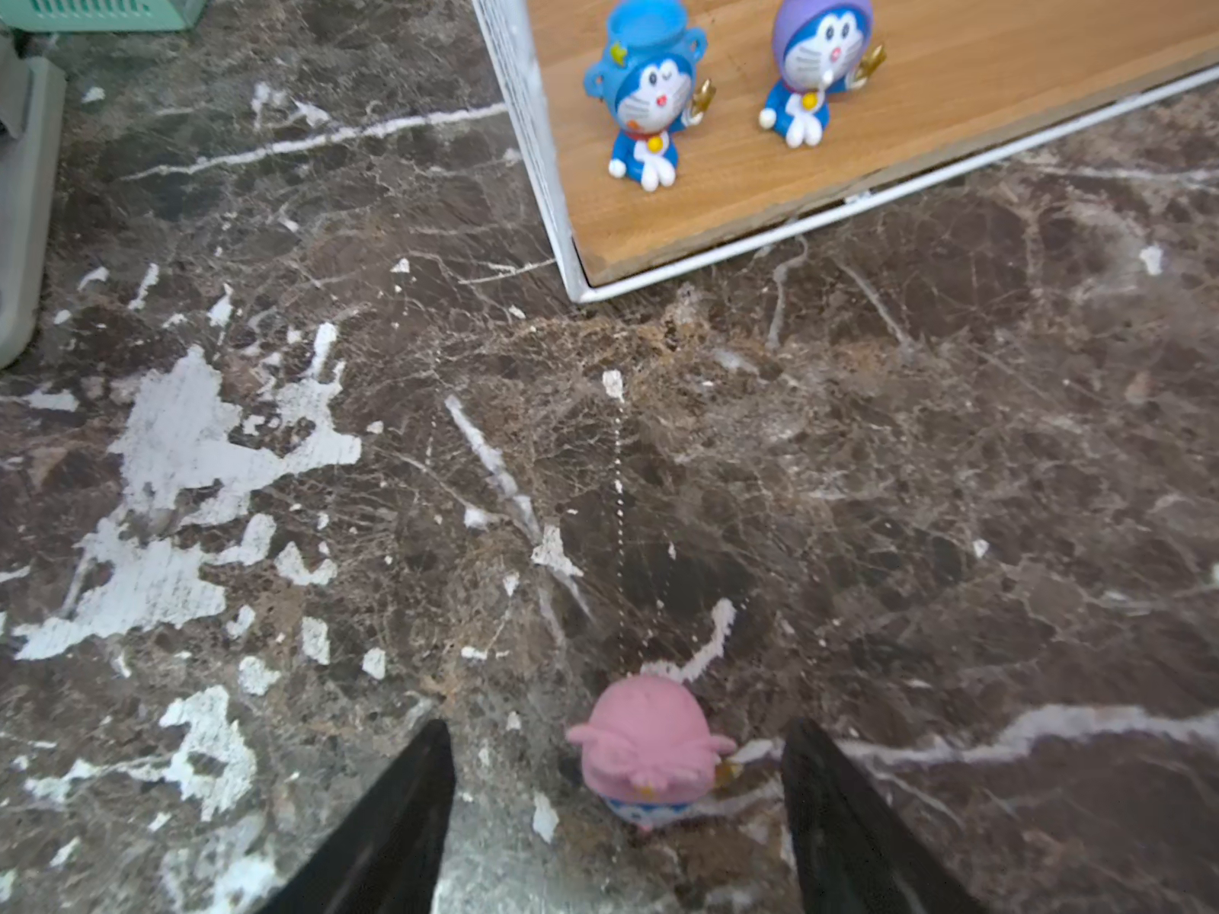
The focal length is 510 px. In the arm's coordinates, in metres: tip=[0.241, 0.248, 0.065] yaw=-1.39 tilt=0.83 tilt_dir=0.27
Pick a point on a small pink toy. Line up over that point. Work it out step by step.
Small pink toy: at (654, 753)
Where the gripper would land: (625, 741)
Offset right in the image ≈ 0.006 m
Offset up in the image ≈ -0.002 m
Image right, in the arm's axes = (cos(yaw), sin(yaw)) = (cos(-1.39), sin(-1.39)) = (0.180, -0.984)
Image up, in the arm's axes = (-sin(yaw), cos(yaw)) = (0.984, 0.180)
Move = offset right × image right + offset up × image up = 0.006 × (0.180, -0.984) + (-0.002) × (0.984, 0.180) = (-0.001, -0.006) m
New position = tip + move = (0.241, 0.248) + (-0.001, -0.006) = (0.240, 0.242) m
Distance to move = √((-0.001)² + (-0.006)²) = 0.006 m
Lined up already (within 0.02 m)? 0.006 < 0.02, so yes
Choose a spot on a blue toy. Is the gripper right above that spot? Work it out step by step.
Blue toy: at (644, 78)
Where the gripper would land: (625, 741)
Offset right in the image ≈ 0.006 m
Offset up in the image ≈ 0.162 m
Image right, in the arm's axes = (cos(yaw), sin(yaw)) = (cos(-1.39), sin(-1.39)) = (0.180, -0.984)
Image up, in the arm's axes = (-sin(yaw), cos(yaw)) = (0.984, 0.180)
Move = offset right × image right + offset up × image up = 0.006 × (0.180, -0.984) + 0.162 × (0.984, 0.180) = (0.160, 0.023) m
New position = tip + move = (0.241, 0.248) + (0.160, 0.023) = (0.401, 0.271) m
Distance to move = √(0.160² + 0.023²) = 0.162 m
Lined up (within 0.02 m)? 0.162 ≥ 0.02, so no
